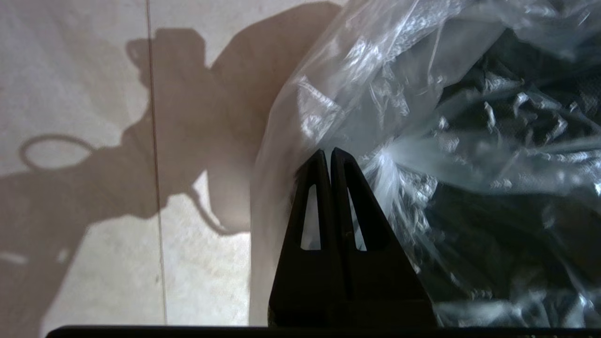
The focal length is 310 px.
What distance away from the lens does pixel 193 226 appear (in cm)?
40.6

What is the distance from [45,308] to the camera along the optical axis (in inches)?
14.97

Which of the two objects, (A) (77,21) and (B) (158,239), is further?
(B) (158,239)

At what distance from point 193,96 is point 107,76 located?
3.78 inches

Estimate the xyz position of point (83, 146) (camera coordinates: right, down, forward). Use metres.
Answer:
(-0.254, -0.031, 0.358)

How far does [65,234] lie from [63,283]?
6.5cm

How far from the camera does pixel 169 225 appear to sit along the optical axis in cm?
39.8

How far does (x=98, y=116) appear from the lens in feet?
1.169

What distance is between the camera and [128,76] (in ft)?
1.168

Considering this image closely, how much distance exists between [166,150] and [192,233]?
113mm

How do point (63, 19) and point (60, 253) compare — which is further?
point (60, 253)

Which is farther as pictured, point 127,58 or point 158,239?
point 158,239

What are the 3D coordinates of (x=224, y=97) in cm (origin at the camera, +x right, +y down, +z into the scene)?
(-9.5, -9.5, 38.5)

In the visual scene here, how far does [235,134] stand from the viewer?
0.397m

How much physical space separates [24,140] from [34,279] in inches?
6.65

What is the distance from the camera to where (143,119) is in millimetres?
368

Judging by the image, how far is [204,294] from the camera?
0.426 meters

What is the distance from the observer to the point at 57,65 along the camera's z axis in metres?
0.337

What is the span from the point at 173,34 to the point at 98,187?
0.672 ft

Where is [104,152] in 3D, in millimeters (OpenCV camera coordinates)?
(-233, -25, 364)
